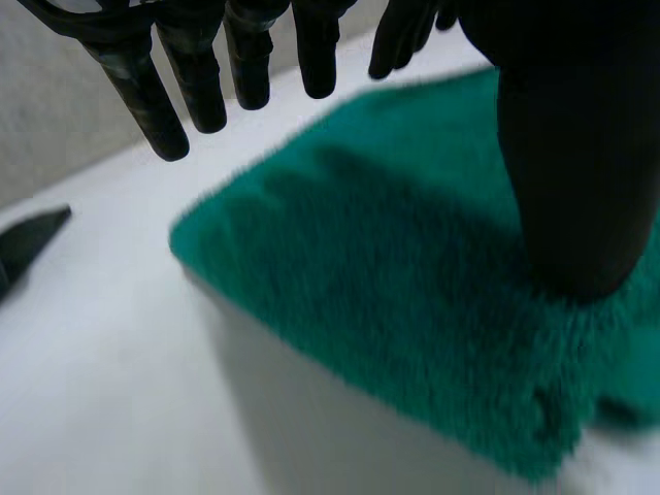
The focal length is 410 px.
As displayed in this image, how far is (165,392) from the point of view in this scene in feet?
0.621

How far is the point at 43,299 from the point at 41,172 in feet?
1.346

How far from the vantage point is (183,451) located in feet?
0.548

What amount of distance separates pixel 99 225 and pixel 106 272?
103 mm

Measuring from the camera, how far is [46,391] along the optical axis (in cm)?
20.4

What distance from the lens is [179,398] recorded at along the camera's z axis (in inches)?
7.30

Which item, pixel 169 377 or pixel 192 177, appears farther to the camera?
pixel 192 177

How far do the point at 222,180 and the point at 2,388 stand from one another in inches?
8.12

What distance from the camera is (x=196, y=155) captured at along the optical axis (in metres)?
0.442

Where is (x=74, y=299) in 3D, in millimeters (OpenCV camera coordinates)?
(-169, 32, 265)

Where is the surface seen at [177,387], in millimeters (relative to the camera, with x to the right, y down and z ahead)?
(-72, 64, 190)

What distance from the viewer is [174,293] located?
0.241 m

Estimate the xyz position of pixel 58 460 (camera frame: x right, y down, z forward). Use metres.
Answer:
(-0.118, 0.091, 0.174)

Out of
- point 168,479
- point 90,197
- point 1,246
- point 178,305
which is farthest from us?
point 90,197

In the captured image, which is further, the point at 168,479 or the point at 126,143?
the point at 126,143

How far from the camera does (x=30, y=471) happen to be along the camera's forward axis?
0.566 feet

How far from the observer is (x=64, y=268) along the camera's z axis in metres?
0.309

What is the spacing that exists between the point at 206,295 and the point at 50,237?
233mm

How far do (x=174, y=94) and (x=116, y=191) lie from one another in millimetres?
262

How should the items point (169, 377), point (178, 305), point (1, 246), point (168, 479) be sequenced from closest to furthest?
point (168, 479)
point (169, 377)
point (178, 305)
point (1, 246)

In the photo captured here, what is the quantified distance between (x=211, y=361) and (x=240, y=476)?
0.060 metres

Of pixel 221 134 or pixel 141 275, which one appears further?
pixel 221 134

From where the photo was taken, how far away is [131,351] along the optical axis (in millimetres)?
213
